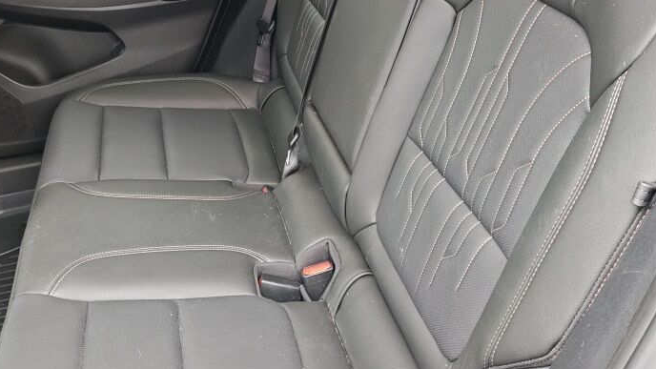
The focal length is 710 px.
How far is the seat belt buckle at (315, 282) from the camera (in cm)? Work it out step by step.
Opposite edges: (317, 261), (317, 301)
True size ≈ 6.2 cm
Apparent size = 301 - 261 = 40 px
Depth = focal length × true size / apparent size = 710 × 6.2 / 40 = 110.0 cm
